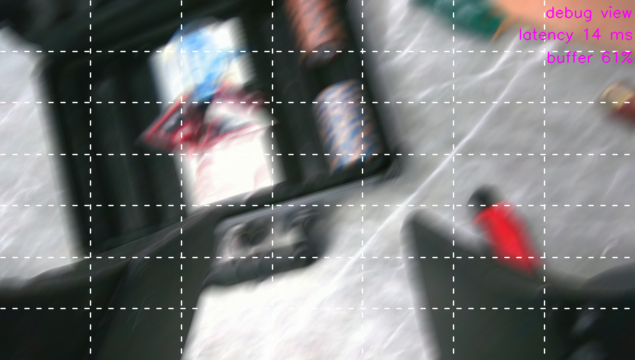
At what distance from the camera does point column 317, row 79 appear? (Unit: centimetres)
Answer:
31.8
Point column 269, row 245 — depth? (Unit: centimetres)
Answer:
33.2
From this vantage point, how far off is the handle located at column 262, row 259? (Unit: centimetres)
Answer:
30.7
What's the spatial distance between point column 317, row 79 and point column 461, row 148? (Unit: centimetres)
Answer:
15.4
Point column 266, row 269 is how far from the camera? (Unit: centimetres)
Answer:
30.6
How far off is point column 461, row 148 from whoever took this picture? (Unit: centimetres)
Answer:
30.7
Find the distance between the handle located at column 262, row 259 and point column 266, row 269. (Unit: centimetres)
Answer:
1.0
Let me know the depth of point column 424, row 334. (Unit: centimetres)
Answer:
30.7
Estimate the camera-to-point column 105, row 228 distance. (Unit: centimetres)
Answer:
32.4
